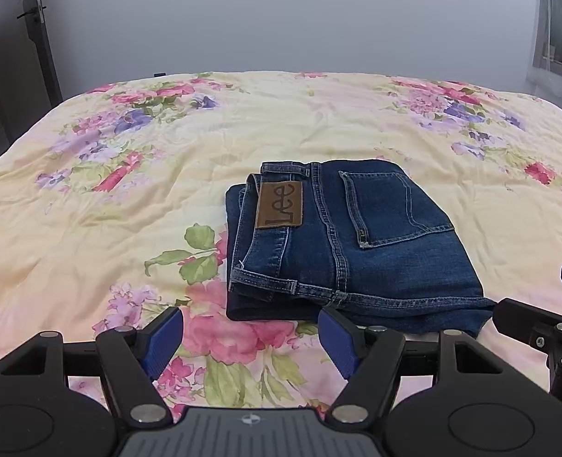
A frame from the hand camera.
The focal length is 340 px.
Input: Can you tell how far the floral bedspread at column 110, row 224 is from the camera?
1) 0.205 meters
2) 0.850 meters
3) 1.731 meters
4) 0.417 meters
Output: 4)
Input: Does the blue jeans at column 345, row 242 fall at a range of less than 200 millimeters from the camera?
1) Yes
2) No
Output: 2)
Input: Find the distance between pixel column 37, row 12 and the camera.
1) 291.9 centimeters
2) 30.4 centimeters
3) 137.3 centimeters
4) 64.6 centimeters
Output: 3)
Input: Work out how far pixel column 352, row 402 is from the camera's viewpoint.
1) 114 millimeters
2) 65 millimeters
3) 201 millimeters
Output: 2)
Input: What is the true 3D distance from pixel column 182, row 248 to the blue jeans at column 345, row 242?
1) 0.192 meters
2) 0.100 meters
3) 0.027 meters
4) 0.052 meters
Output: 1)
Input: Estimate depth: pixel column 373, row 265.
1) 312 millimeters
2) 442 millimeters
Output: 1)
